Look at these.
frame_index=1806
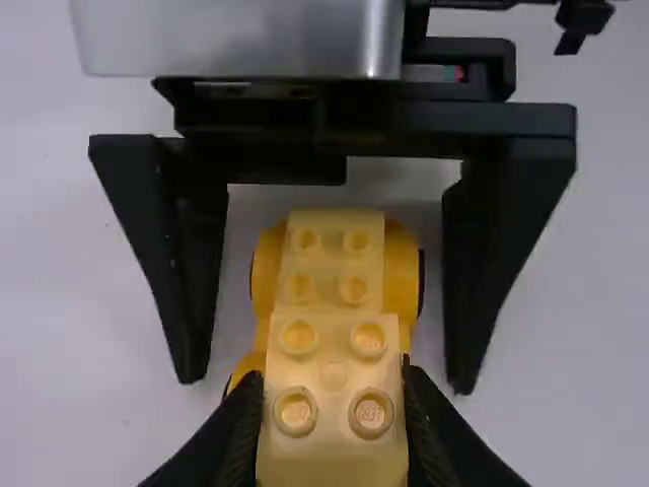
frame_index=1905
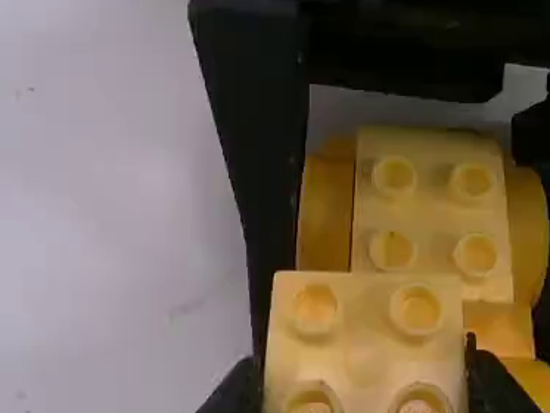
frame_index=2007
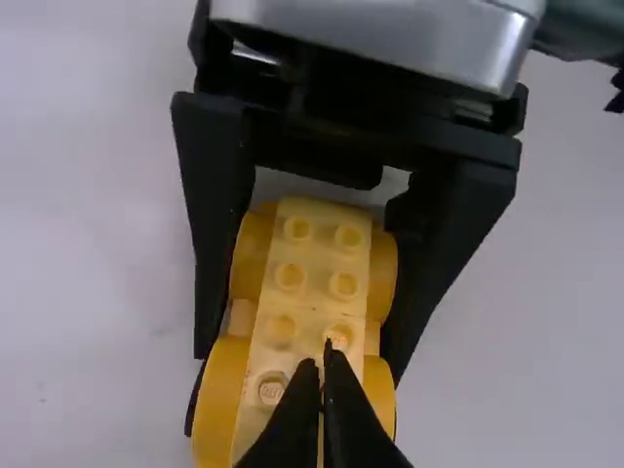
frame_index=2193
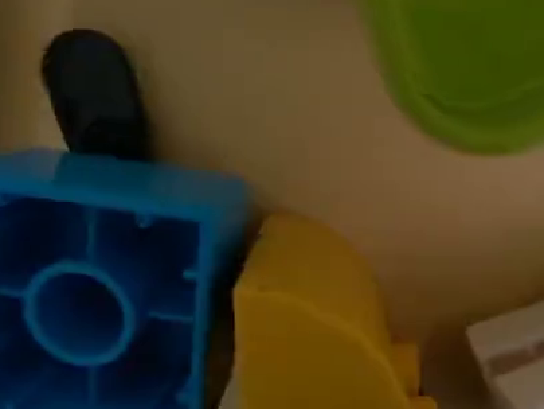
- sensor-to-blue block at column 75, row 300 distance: 7.2 cm.
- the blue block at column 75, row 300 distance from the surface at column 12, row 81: 4.0 cm.
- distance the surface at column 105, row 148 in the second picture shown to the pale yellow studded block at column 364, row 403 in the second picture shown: 12.0 cm.
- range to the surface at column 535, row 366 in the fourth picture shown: 6.9 cm.
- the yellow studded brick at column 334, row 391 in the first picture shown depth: 8.8 cm.
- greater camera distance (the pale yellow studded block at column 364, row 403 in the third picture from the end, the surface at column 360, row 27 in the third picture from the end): The surface at column 360, row 27 in the third picture from the end.
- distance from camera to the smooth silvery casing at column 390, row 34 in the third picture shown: 6.7 cm.
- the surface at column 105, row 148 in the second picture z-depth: 17.8 cm.
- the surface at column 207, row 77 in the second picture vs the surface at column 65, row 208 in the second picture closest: The surface at column 207, row 77 in the second picture.
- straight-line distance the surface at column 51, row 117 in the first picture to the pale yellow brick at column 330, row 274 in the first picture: 21.6 cm.
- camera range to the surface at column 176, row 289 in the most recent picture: 7.3 cm.
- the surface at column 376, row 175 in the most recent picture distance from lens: 8.5 cm.
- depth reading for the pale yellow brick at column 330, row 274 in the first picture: 11.0 cm.
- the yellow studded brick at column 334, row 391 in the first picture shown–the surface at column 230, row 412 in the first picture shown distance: 2.5 cm.
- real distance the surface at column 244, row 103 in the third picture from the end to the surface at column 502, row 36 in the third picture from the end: 5.1 cm.
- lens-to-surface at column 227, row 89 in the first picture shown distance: 11.9 cm.
